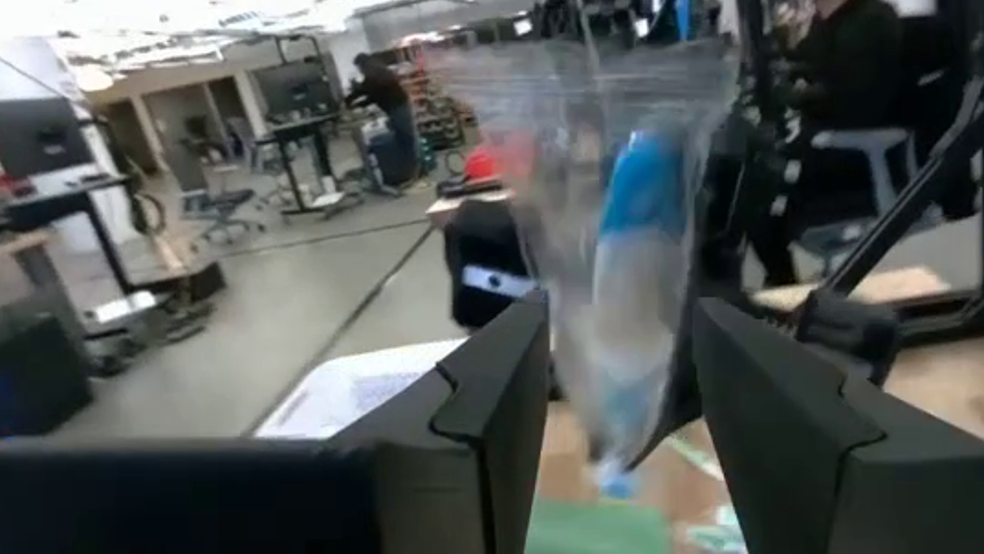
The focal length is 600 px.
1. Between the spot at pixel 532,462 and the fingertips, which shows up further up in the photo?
The fingertips.
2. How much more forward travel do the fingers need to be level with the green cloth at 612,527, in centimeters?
27.0 cm.
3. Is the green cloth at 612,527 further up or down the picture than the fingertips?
Down.
